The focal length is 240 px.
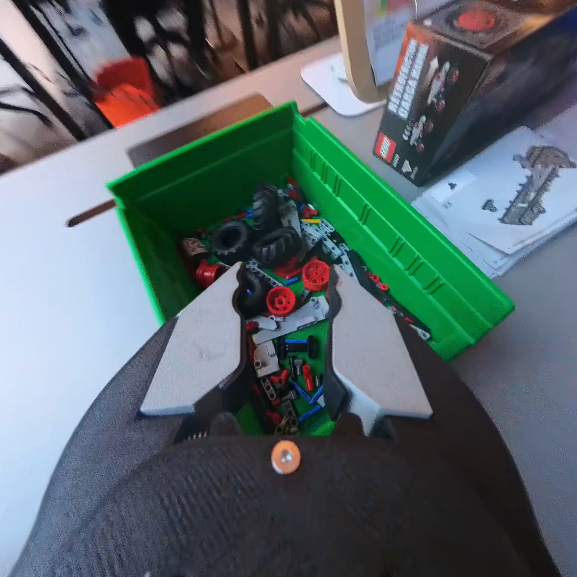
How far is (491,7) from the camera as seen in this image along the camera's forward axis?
9.21 inches

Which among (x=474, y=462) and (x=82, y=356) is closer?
(x=474, y=462)

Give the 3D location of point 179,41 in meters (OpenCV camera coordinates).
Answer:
(-0.778, -1.768, 1.730)

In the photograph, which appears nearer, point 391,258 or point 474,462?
point 474,462

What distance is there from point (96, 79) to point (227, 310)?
202.0 centimetres

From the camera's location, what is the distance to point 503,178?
0.979 feet

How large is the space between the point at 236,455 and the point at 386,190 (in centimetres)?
21.6

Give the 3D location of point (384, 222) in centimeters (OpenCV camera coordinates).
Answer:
(8.9, -6.1, 22.5)

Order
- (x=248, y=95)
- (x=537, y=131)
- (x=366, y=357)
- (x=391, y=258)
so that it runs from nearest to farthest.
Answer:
1. (x=366, y=357)
2. (x=391, y=258)
3. (x=537, y=131)
4. (x=248, y=95)

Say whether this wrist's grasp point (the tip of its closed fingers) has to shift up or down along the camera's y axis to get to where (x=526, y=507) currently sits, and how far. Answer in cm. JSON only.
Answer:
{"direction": "down", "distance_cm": 5.7}

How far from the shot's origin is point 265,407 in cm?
23.2

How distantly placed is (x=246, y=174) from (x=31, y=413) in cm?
34.6

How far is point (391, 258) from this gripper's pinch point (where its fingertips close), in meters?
0.132

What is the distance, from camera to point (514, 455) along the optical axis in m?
0.211

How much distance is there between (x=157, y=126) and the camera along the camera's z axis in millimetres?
421

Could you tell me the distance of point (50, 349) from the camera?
27.5 centimetres

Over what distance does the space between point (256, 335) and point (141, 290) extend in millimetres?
159

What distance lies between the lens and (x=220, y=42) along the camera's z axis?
6.243 ft

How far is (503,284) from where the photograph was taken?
0.886ft

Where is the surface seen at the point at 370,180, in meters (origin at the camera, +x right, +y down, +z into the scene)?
(0.073, -0.096, 0.216)

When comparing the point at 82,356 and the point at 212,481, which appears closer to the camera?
the point at 212,481

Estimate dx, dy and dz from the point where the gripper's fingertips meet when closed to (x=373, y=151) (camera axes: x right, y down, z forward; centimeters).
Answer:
(12.6, -18.7, 20.4)

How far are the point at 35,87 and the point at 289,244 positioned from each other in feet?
6.360

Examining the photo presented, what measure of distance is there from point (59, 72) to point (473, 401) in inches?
120.32

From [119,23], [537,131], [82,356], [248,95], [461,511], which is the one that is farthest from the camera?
[119,23]

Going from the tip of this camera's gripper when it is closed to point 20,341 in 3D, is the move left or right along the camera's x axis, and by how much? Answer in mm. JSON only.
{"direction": "left", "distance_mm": 311}

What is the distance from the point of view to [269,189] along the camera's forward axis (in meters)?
0.273
